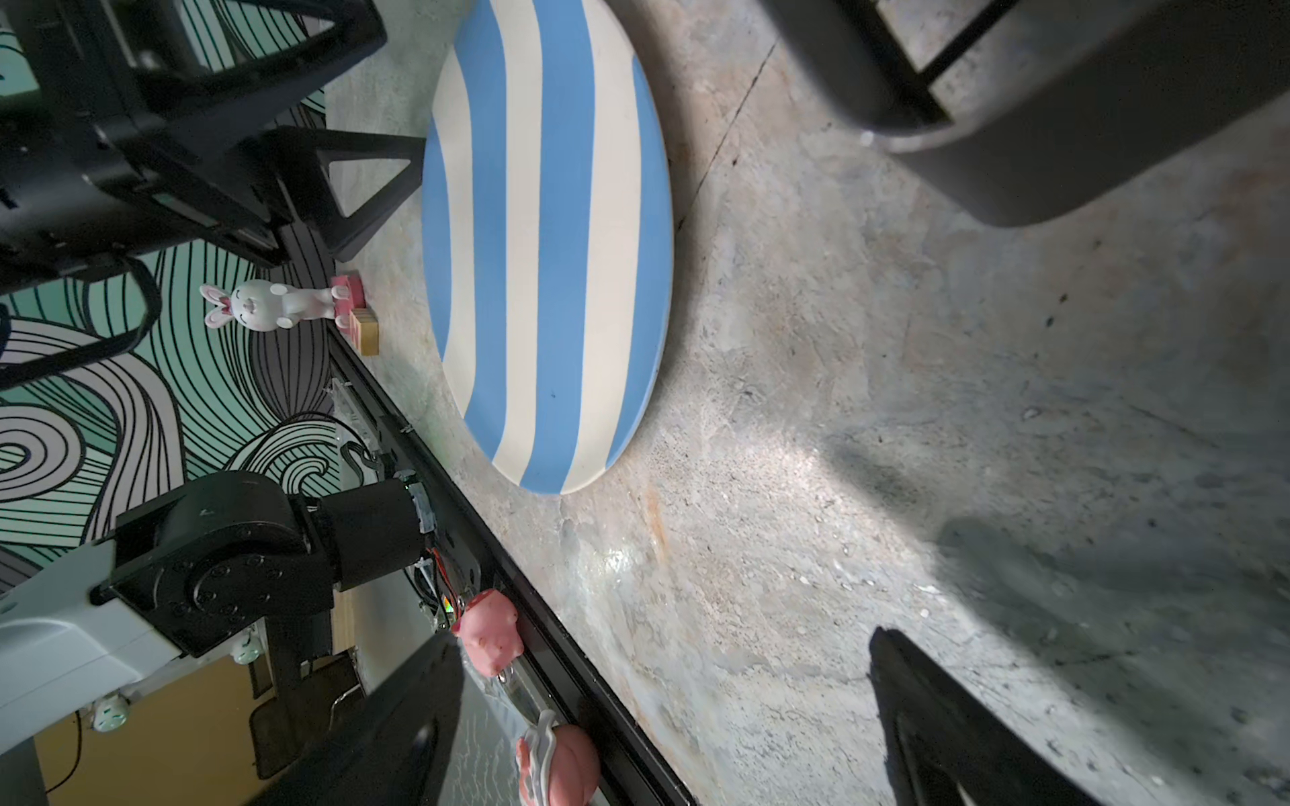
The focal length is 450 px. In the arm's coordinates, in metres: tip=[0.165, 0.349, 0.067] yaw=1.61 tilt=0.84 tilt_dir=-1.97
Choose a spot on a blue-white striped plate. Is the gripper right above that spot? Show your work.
Blue-white striped plate: pixel (551, 230)
Where the gripper would land: (797, 555)
Error right in the image ≈ -0.106 m
Error up in the image ≈ 0.099 m
Image right, in the arm's axes = (cos(yaw), sin(yaw)) = (cos(1.61), sin(1.61)) = (-0.039, 0.999)
Image up, in the arm's axes = (-sin(yaw), cos(yaw)) = (-0.999, -0.039)
Move = error right · image right + error up · image up = -0.106 · (-0.039, 0.999) + 0.099 · (-0.999, -0.039) = (-0.095, -0.110) m
New position = tip + move = (0.165, 0.349) + (-0.095, -0.110) = (0.070, 0.239) m
Distance to move = √((-0.095)² + (-0.110)²) = 0.145 m
Lined up (within 0.02 m)? 0.145 ≥ 0.02, so no
